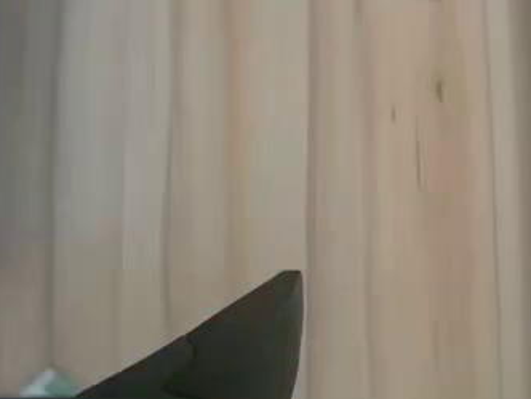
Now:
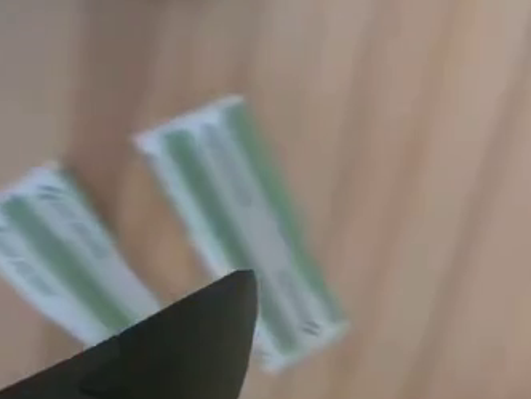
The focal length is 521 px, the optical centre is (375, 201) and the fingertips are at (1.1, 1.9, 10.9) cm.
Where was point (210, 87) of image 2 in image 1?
[24, 375]
